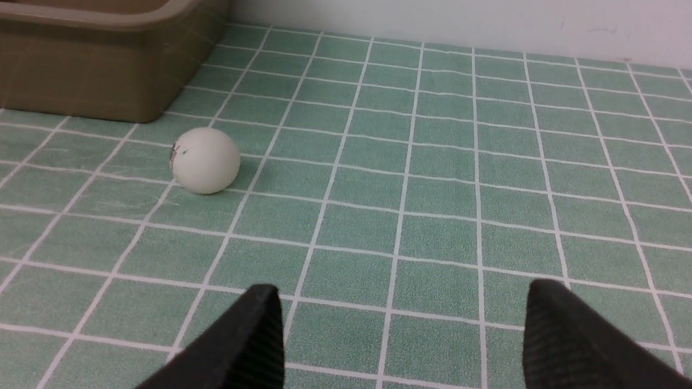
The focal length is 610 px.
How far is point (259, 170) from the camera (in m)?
0.394
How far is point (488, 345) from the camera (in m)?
0.294
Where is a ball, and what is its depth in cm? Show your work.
Location: (204, 155)
Edges: (169, 160), (240, 160)
Size in the image = 240 - 169 = 71 px
Actual size ~ 3.9 cm
Distance = focal length * actual size / size in the image = 610 * 3.9 / 71 = 33.5 cm
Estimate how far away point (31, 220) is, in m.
0.339
